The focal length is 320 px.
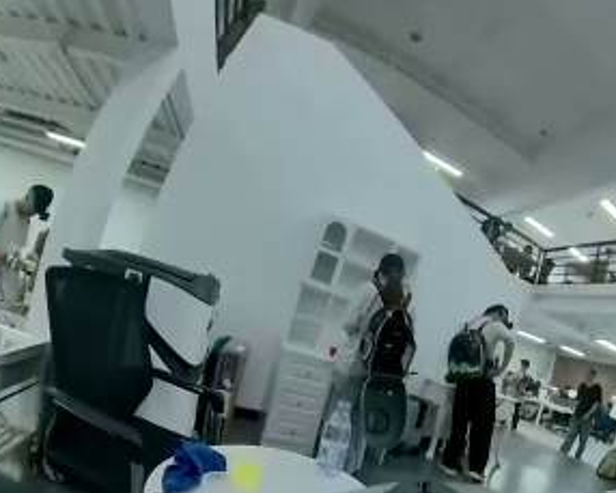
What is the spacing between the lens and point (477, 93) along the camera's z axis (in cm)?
550.7

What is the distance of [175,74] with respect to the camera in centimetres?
211.5

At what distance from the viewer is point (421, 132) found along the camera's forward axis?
712.1 centimetres

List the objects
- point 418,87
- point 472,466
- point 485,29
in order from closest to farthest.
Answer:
point 472,466
point 485,29
point 418,87

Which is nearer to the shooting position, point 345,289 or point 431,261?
point 345,289

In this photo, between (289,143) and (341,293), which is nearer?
(341,293)

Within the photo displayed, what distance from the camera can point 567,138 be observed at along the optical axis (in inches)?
199.81

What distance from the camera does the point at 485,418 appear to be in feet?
7.05

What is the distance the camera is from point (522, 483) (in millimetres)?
2105

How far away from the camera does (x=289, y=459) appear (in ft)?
2.41

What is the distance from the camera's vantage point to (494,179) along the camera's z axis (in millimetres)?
7155

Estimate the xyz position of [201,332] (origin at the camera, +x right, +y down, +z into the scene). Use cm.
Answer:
(-50.0, 37.4, 149.9)

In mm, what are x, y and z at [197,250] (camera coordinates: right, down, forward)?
(-885, 18, 2713)

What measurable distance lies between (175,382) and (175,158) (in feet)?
6.79

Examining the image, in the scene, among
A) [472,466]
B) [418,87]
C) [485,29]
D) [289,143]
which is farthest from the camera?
[418,87]

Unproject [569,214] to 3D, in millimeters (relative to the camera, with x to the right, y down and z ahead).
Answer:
(5841, -1066, 5962)

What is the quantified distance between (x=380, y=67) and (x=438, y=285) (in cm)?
482.3

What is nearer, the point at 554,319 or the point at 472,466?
the point at 472,466

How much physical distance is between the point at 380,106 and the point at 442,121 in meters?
4.09

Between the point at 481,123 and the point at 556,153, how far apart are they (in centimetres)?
173.2

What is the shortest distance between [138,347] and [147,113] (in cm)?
142.5

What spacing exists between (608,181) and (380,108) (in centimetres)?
485.7

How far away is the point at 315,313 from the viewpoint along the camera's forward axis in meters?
2.62
